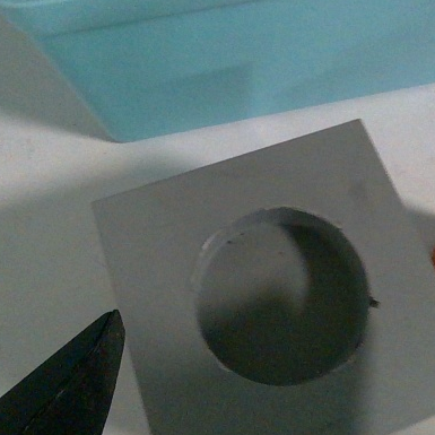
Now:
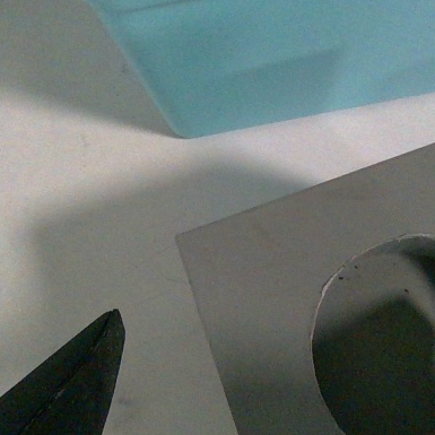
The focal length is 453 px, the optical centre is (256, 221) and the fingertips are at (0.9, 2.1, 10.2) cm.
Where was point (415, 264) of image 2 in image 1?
[287, 233]
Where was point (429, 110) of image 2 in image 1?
[335, 115]
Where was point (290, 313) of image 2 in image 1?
[181, 265]
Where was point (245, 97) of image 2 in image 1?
[171, 106]
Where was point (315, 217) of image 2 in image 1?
[203, 191]
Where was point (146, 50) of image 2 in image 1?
[76, 67]
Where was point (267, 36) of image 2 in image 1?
[180, 55]
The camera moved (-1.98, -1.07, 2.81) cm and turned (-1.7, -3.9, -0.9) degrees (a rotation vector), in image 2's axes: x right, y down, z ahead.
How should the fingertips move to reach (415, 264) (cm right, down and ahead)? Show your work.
Same point in image 1: (287, 233)
Lens distortion: small
Without the rotation = (287, 233) rotated by (1.7, 3.9, 0.9) degrees = (318, 220)
Shift in x = 318 - 415 = -97 px
Pixels from centre = 318 - 256 = 62 px
Depth = (focal length * move right - pixels from centre * move ahead) / shift = (453 * (-1.98) - 62 * 2.81) / (-97) = (-896.94 - 174.22) / (-97) = -1071.16 / (-97) = 11.0 cm
Right of the camera = (x - centre x) * depth / focal length = (415 - 256) * 11.0 / 453 = 3.9 cm
Down from the camera = (y - centre y) * depth / focal length = (264 - 221) * 11.0 / 453 = 1.0 cm
From the fingertips = (right, down, depth) - fingertips = (3.9, 1.0, 11.0) - (0.9, 2.1, 10.2) = (3.0, -1.1, 0.8) cm
Between the fingers? maybe
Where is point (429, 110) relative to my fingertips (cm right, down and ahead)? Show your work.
Same point in image 1: (335, 115)
Lens distortion: small
Without the rotation = (335, 115) rotated by (1.7, 3.9, 0.9) degrees = (370, 101)
Shift in x = 370 - 429 = -59 px
Pixels from centre = 370 - 256 = 114 px
Depth = (focal length * move right - pixels from centre * move ahead) / shift = (453 * (-1.98) - 114 * 2.81) / (-59) = (-896.94 - 320.34) / (-59) = -1217.28 / (-59) = 20.6 cm
Right of the camera = (x - centre x) * depth / focal length = (429 - 256) * 20.6 / 453 = 7.9 cm
Down from the camera = (y - centre y) * depth / focal length = (110 - 221) * 20.6 / 453 = -5.0 cm
From the fingertips = (right, down, depth) - fingertips = (7.9, -5.0, 20.6) - (0.9, 2.1, 10.2) = (7.0, -7.1, 10.4) cm
Between the fingers? no
